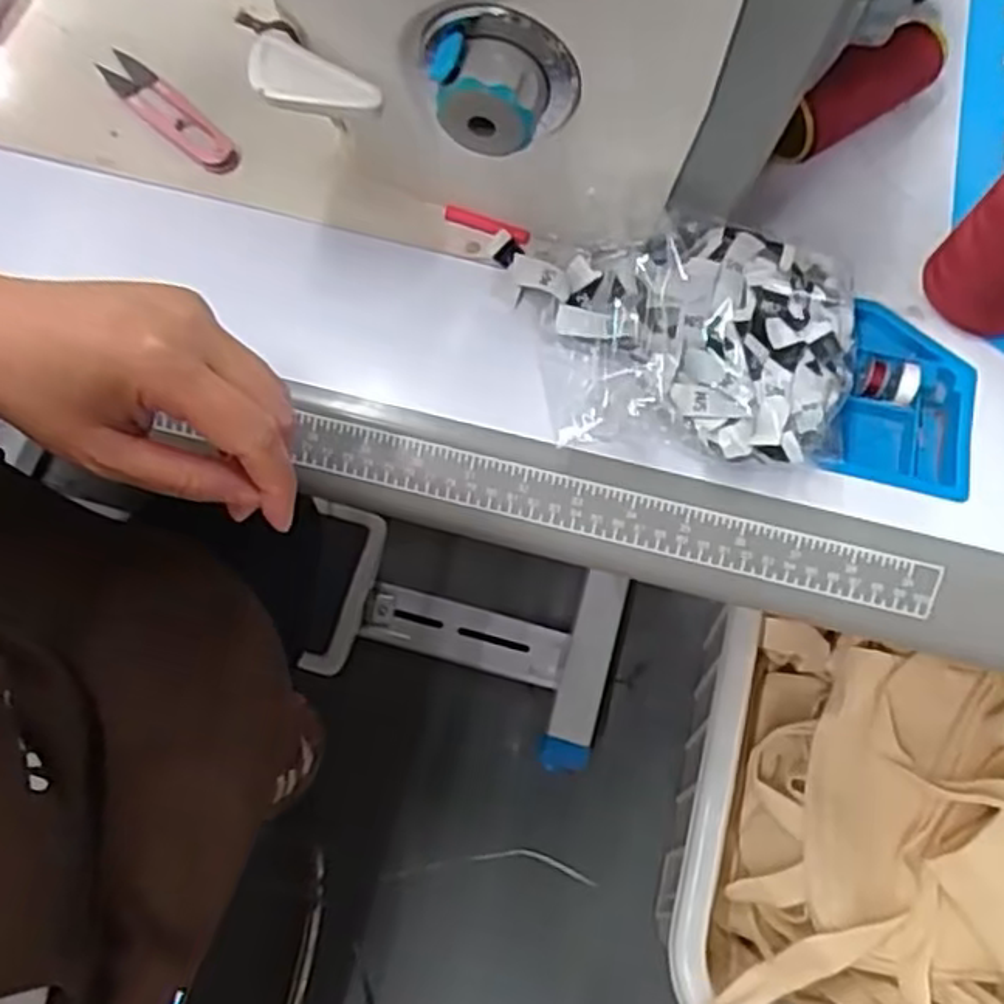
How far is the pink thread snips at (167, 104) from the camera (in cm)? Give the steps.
Opposite edges: (112, 50), (239, 162)
Actual span ~ 9.1 cm
Span in pixels = sqrt((239 - 112)**2 + (162 - 50)**2) = 169 px
Focal length ~ 930 px
Depth = focal length * actual span / span in pixels = 930 * 9.1 / 169 = 50.1 cm
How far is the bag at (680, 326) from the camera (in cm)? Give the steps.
Opposite edges: (517, 300), (852, 300)
Actual span ~ 15.6 cm
Span in pixels = 852 - 517 = 335 px
Depth = focal length * actual span / span in pixels = 930 * 15.6 / 335 = 43.3 cm
